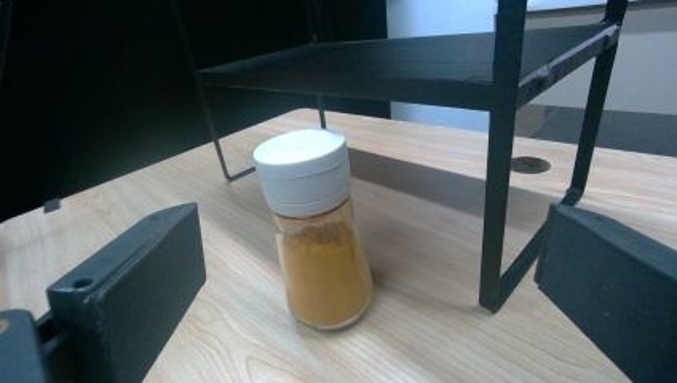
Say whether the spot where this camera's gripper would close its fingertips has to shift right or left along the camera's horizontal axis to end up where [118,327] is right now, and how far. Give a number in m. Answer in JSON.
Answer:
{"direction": "left", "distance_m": 0.047}

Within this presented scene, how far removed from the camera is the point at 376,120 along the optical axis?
2.779 feet

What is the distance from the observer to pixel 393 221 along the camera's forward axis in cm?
44.5

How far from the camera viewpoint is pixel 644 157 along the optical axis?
0.487 metres

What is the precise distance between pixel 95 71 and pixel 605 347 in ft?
3.460

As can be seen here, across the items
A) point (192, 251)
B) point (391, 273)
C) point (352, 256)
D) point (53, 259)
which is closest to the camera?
point (192, 251)

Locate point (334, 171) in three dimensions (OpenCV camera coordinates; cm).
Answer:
(-0.2, -1.4, 24.3)

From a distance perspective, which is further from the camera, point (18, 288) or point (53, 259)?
point (53, 259)

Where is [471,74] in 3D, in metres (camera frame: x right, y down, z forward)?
(0.091, -0.080, 0.235)

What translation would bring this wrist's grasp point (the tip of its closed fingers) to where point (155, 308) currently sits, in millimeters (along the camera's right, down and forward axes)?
(-46, 17, -42)

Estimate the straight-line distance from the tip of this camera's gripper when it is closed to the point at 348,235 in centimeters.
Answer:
16.6

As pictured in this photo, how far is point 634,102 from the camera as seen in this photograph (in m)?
1.270

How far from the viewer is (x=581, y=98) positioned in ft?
4.562

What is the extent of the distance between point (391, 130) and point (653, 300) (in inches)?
28.36

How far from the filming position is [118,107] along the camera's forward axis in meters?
0.889

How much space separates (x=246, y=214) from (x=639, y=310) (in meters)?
0.494

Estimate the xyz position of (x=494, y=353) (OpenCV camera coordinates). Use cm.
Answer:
(11.8, 12.3, 26.2)

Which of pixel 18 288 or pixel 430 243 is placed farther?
pixel 18 288

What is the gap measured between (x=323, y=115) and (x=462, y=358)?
550 mm

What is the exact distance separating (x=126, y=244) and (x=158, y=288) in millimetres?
11

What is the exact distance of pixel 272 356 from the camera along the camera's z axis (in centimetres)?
29.0

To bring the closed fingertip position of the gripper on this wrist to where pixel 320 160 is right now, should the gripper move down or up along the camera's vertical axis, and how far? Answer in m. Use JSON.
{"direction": "up", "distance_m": 0.027}

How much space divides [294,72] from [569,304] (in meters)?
0.326

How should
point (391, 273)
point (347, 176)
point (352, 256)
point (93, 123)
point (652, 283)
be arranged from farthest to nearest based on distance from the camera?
1. point (93, 123)
2. point (391, 273)
3. point (352, 256)
4. point (347, 176)
5. point (652, 283)

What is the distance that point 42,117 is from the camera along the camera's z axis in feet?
2.604

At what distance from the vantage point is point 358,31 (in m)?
1.556
